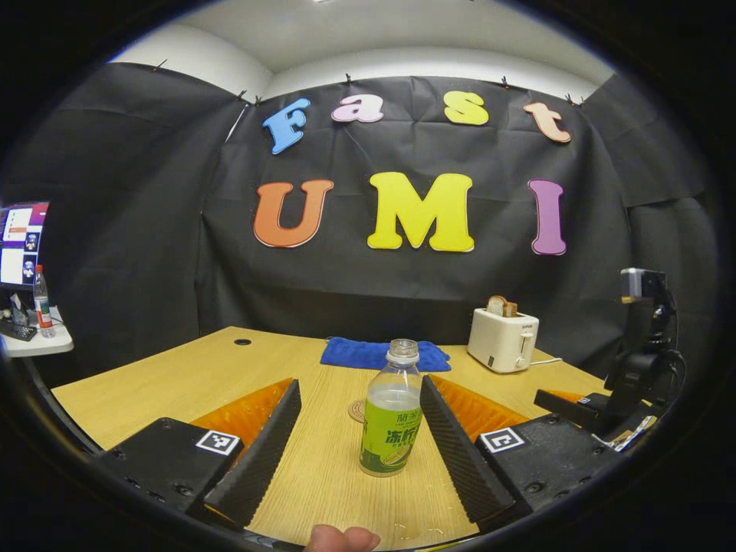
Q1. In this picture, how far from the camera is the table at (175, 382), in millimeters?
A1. 309 mm.

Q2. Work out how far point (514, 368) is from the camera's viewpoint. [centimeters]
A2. 46.3 cm.

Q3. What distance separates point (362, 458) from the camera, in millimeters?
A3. 192 mm.

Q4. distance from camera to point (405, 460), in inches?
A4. 7.1 in.

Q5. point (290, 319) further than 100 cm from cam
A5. No.

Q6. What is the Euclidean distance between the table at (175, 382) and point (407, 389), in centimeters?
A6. 43.1 cm.

